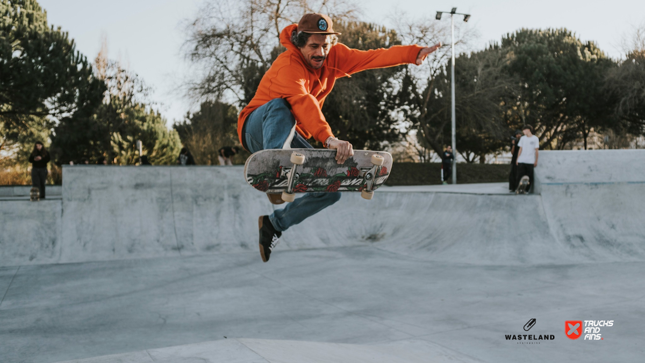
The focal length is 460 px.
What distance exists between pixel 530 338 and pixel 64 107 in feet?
89.8

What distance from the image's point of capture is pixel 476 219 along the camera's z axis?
8914mm

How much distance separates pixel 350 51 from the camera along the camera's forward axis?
3590 millimetres

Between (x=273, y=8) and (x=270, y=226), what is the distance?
18289 millimetres

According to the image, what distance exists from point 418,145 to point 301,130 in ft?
142

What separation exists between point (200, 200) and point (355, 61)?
22.7 ft

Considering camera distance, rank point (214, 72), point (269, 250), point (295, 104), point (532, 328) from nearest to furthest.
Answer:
point (295, 104) → point (269, 250) → point (532, 328) → point (214, 72)

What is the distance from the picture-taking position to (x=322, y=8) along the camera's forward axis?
20781 millimetres

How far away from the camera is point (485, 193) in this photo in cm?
941

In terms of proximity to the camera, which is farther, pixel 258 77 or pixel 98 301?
pixel 258 77

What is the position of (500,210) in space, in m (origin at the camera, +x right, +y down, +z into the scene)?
(3.37, 0.55, 8.62)

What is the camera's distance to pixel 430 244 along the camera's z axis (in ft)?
29.6

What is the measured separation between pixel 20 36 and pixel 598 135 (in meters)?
38.7

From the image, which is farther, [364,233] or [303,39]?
[364,233]

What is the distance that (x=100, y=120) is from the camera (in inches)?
1048

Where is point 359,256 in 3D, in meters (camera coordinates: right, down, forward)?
(0.73, 1.45, 8.86)

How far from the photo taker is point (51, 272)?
24.7 ft

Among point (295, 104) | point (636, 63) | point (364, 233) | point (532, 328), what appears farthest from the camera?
point (636, 63)

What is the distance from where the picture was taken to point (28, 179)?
26.8 metres

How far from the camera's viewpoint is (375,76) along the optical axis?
2330 cm

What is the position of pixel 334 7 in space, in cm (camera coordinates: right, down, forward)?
(53, -801, 2100)

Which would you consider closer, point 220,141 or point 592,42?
point 220,141

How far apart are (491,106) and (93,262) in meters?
21.7
